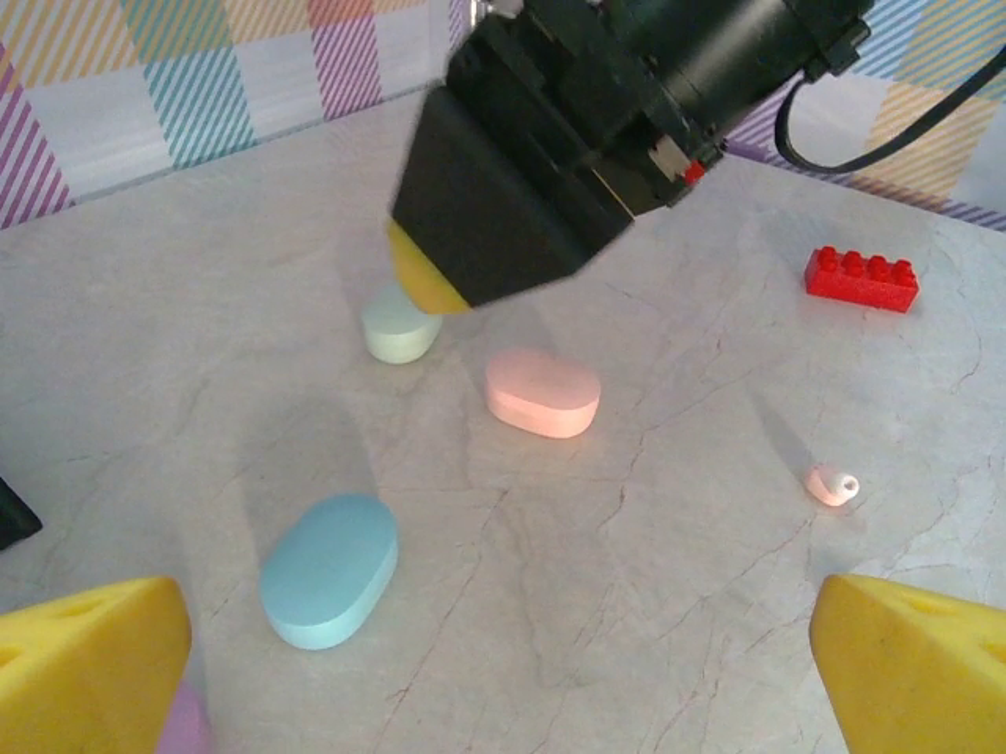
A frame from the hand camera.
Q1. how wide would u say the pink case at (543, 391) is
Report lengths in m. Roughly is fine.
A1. Approximately 0.06 m

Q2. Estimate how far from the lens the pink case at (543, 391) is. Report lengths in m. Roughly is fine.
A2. Approximately 0.30 m

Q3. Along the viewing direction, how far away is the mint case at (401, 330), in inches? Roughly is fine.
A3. Approximately 13 in

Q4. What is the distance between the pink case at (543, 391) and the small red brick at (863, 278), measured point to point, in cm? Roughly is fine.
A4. Approximately 25 cm

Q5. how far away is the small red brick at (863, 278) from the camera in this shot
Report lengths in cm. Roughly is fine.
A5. Approximately 41 cm

